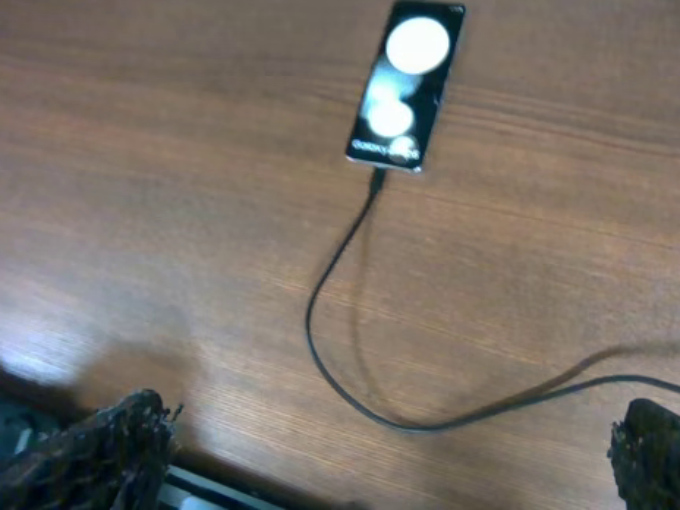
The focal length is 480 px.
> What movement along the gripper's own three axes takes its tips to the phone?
3 mm right; 18 mm up; 364 mm forward
